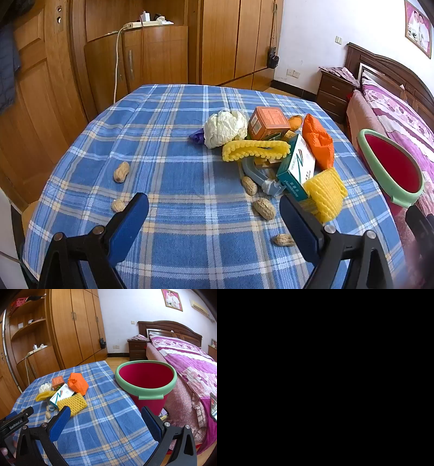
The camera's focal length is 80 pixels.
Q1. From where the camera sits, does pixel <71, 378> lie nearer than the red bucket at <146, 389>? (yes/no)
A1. no

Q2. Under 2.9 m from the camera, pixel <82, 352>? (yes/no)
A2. yes

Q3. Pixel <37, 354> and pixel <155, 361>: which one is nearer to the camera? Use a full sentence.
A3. Of pixel <37, 354> and pixel <155, 361>, nearest the camera position is pixel <155, 361>.

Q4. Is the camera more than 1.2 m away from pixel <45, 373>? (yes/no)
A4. no

